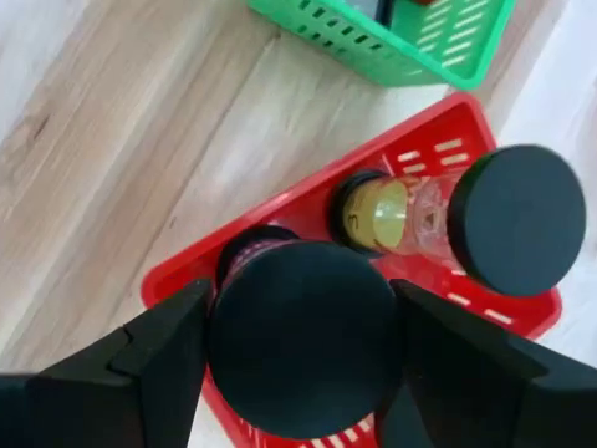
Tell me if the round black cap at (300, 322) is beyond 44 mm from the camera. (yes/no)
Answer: Yes.
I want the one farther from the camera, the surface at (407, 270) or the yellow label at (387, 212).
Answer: surface at (407, 270)
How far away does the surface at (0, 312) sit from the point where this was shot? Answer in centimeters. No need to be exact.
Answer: 16
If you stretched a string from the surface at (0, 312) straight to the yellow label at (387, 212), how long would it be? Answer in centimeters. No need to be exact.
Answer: 17
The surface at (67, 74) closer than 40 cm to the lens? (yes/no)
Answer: Yes.
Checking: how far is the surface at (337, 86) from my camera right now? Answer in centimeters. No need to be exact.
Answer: 21
